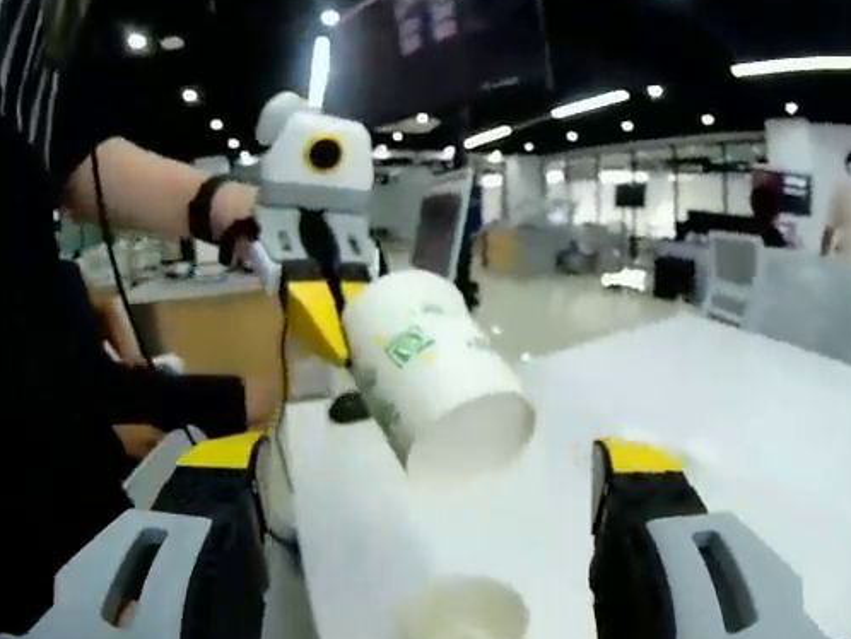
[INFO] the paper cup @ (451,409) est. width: 5 cm
